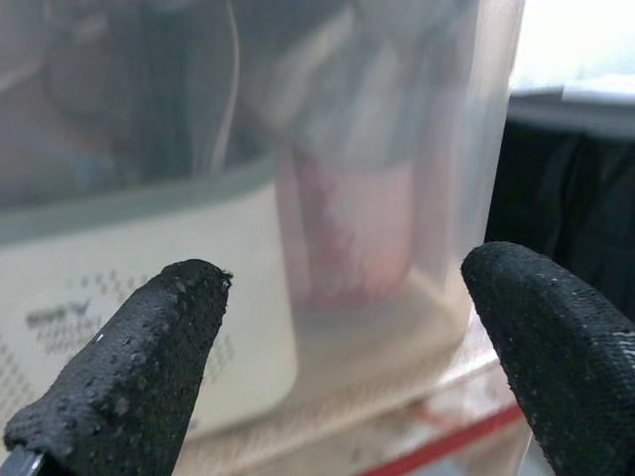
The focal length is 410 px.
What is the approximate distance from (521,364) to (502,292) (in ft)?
0.047

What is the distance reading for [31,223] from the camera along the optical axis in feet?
0.413

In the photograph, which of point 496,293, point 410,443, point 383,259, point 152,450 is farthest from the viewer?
point 383,259

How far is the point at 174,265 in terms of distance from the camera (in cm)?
9.0

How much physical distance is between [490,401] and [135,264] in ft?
0.588

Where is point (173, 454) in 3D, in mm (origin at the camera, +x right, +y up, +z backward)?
(-25, -37, -70)

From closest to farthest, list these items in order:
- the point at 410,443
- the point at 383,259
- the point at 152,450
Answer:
1. the point at 152,450
2. the point at 410,443
3. the point at 383,259

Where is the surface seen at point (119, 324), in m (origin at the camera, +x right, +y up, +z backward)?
(-0.032, -0.014, -0.066)

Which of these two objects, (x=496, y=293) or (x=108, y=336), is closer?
(x=108, y=336)

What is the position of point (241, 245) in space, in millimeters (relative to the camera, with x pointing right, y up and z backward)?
(-29, -2, -150)

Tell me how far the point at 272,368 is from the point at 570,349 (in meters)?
0.144

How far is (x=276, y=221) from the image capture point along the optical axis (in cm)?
15.2

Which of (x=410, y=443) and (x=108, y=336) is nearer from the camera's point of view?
(x=108, y=336)

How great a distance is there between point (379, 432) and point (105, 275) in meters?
0.142

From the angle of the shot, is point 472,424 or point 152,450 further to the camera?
point 472,424

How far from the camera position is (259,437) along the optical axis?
7.60 inches

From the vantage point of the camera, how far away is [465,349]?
0.228 meters

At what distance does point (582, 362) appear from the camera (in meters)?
0.061

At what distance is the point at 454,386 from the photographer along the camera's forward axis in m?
0.210

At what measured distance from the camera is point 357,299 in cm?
22.7

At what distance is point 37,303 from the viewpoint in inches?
5.36

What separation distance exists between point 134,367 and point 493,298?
0.069m

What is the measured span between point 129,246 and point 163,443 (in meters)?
0.087
